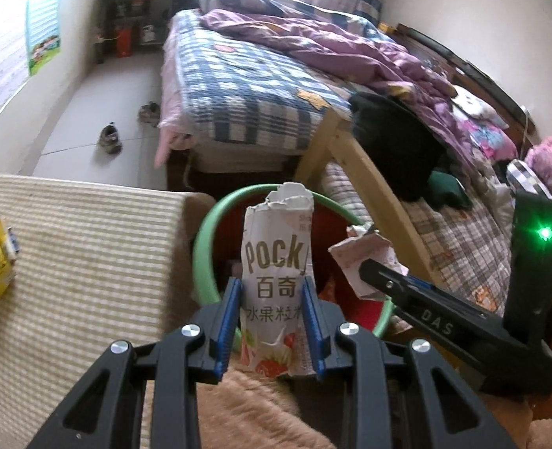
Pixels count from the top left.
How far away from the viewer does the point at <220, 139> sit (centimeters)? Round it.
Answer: Roughly 38 cm.
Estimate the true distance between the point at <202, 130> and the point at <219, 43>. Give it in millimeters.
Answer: Roughly 529 mm.
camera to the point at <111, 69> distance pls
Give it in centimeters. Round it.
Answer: Roughly 129 cm.
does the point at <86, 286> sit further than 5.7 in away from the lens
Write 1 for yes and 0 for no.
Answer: 1
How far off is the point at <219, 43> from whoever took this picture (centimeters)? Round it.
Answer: Roughly 63 cm.
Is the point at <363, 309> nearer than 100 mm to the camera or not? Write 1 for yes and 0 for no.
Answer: 0
